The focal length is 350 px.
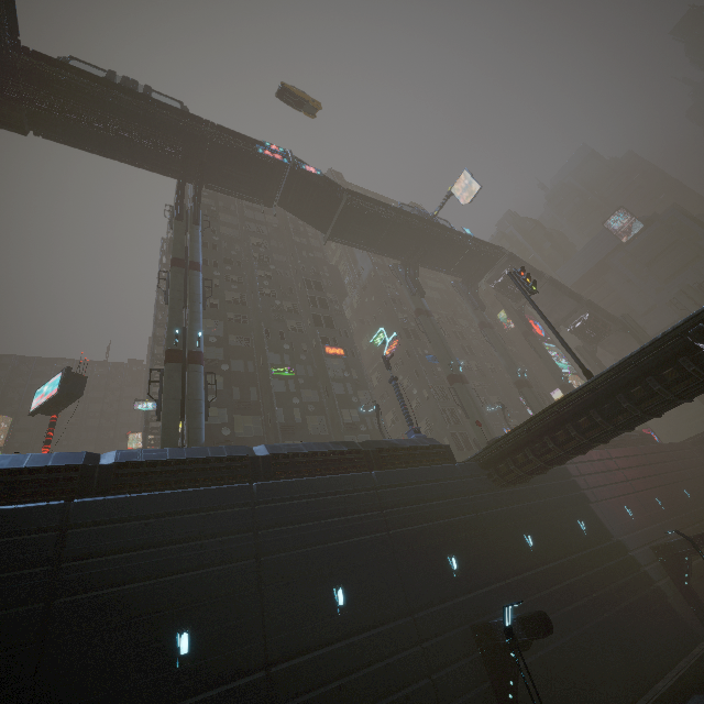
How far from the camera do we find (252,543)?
13203 millimetres

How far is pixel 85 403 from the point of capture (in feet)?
226

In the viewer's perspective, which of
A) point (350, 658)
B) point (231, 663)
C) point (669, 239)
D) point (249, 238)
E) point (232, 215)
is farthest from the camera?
point (669, 239)

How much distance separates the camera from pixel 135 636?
1045cm

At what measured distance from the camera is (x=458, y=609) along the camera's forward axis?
15227 mm

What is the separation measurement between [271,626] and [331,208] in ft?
109

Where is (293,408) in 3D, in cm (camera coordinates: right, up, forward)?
(-501, -482, 2994)

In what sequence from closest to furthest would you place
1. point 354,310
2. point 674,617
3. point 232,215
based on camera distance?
point 674,617 → point 232,215 → point 354,310

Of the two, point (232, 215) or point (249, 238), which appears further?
point (232, 215)

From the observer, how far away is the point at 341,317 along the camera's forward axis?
43625mm

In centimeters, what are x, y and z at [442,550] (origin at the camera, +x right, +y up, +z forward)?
(437, -955, 1694)

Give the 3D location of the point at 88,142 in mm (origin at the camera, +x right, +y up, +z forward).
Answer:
(-21026, 16725, 28094)

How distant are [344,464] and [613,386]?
12887mm

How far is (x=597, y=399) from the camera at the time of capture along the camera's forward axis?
16312 mm

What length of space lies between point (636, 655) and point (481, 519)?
10.3 metres

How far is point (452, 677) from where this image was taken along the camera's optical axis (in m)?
13.5

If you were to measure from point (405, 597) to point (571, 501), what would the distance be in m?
15.0

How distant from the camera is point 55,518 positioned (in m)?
11.1

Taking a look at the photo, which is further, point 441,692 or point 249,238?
point 249,238

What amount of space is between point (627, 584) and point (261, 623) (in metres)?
21.9

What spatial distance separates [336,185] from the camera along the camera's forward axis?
34.1 meters

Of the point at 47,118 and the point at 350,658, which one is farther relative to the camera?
the point at 47,118

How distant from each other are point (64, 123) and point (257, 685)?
37.2 m
